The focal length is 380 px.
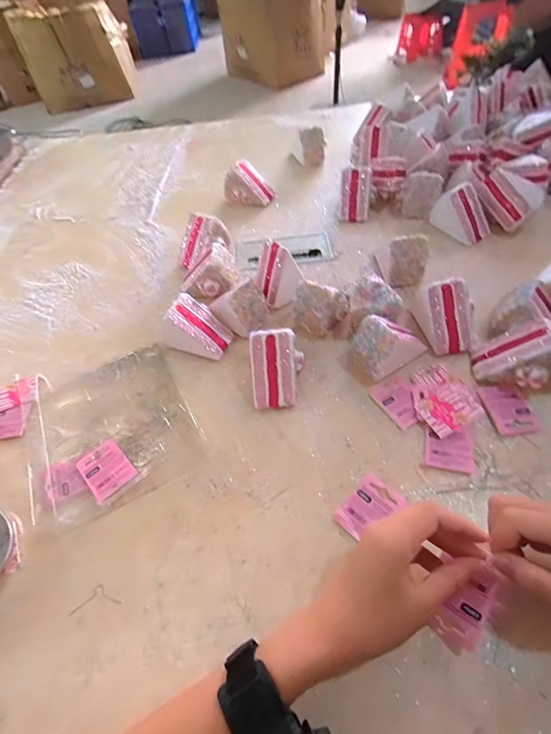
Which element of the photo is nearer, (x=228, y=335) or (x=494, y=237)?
(x=228, y=335)

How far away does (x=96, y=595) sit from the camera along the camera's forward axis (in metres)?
0.337

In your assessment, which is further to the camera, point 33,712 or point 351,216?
point 351,216

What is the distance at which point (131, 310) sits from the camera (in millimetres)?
560

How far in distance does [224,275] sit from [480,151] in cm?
49.3

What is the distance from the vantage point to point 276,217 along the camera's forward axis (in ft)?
2.321

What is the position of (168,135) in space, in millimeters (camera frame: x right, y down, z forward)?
(-283, -610, 991)

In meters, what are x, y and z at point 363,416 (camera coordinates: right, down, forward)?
(0.099, 0.056, 0.426)

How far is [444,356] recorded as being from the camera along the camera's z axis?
46.1cm

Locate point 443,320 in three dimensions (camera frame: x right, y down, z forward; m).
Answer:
(0.204, -0.056, 0.458)

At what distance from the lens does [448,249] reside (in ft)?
1.935

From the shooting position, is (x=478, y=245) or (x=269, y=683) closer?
(x=269, y=683)

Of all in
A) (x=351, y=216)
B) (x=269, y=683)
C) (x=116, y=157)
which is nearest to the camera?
(x=269, y=683)

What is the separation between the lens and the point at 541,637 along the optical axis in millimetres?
299

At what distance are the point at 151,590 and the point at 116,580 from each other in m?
0.035

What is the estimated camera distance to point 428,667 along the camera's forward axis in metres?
0.290

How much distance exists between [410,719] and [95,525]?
0.309 meters

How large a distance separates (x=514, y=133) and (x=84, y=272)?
32.53 inches

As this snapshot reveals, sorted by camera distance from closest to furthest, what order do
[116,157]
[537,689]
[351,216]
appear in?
[537,689]
[351,216]
[116,157]

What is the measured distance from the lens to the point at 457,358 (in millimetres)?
458

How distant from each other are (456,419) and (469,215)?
363 millimetres

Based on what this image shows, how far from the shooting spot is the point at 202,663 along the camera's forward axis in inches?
11.75

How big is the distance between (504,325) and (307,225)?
0.374 m
